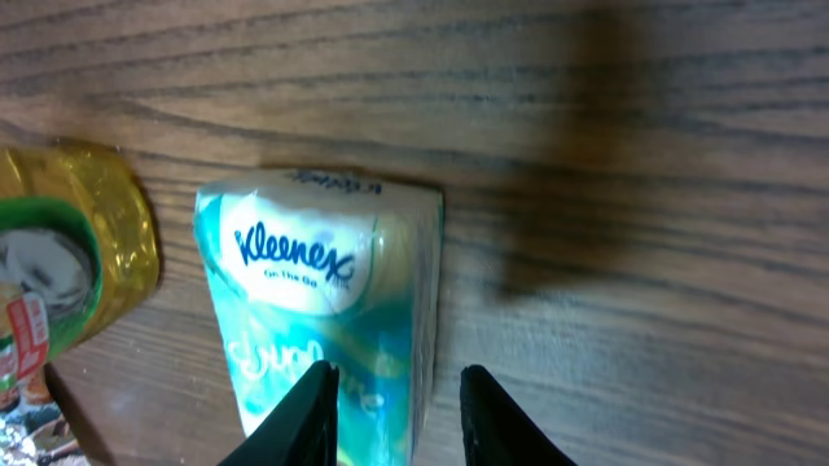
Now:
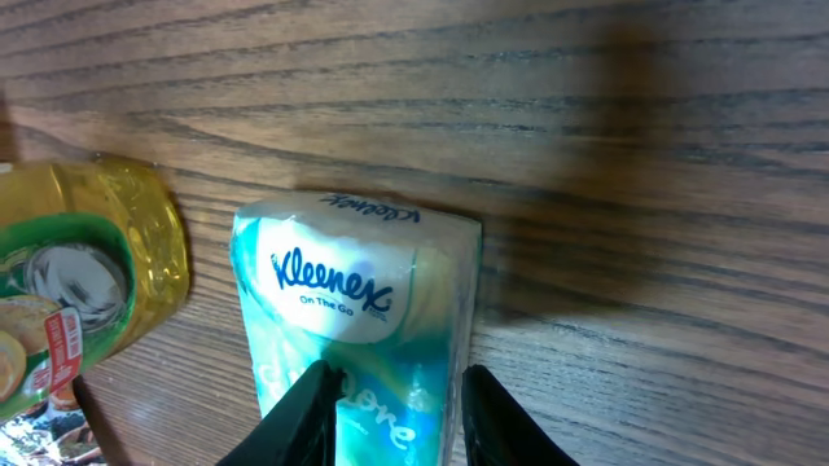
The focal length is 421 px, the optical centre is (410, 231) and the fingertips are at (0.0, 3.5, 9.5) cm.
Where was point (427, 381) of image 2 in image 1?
[392, 348]
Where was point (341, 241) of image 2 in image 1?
[302, 213]
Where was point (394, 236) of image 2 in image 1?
[355, 207]
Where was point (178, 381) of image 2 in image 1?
[153, 368]
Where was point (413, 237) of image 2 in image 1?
[374, 207]
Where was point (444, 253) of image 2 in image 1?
[404, 220]
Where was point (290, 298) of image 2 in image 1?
[255, 273]
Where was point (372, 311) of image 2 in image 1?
[335, 281]
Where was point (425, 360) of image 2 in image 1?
[390, 327]
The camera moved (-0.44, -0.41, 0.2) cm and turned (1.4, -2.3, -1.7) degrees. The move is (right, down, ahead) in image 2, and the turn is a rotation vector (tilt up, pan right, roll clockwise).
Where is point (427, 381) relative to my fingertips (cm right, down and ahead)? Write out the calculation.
Same point in image 1: (392, 348)
Lens distortion: small
With the camera's turn undone = (392, 348) rotated by (-1.4, 2.3, 1.7) degrees = (405, 359)
Disparity in x = 405 - 427 = -22 px
Pixels from centre = 405 - 410 = -5 px
Depth = (focal length * move right - pixels from centre * move ahead) / disparity = (421 * (-0.44) - (-5) * 0.2) / (-22) = (-185.24 - (-1)) / (-22) = -184.24 / (-22) = 8.4 cm
Right of the camera = (x - centre x) * depth / focal length = (427 - 410) * 8.4 / 421 = 0.3 cm
Down from the camera = (y - centre y) * depth / focal length = (381 - 231) * 8.4 / 421 = 3.0 cm
From the fingertips = (right, down, depth) - fingertips = (0.3, 3.0, 8.4) - (0.0, 3.5, 9.5) = (0.3, -0.5, -1.1) cm
Between the fingers? yes
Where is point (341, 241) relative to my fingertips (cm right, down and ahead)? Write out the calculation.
Same point in image 1: (302, 213)
Lens distortion: small
With the camera's turn undone = (302, 213) rotated by (-1.4, 2.3, 1.7) degrees = (320, 221)
Disparity in x = 320 - 341 = -21 px
Pixels from centre = 320 - 410 = -90 px
Depth = (focal length * move right - pixels from centre * move ahead) / disparity = (421 * (-0.44) - (-90) * 0.2) / (-21) = (-185.24 - (-18)) / (-21) = -167.24 / (-21) = 8.0 cm
Right of the camera = (x - centre x) * depth / focal length = (341 - 410) * 8.0 / 421 = -1.3 cm
Down from the camera = (y - centre y) * depth / focal length = (241 - 231) * 8.0 / 421 = 0.2 cm
From the fingertips = (right, down, depth) - fingertips = (-1.3, 0.2, 8.0) - (0.0, 3.5, 9.5) = (-1.3, -3.3, -1.5) cm
Between the fingers? no
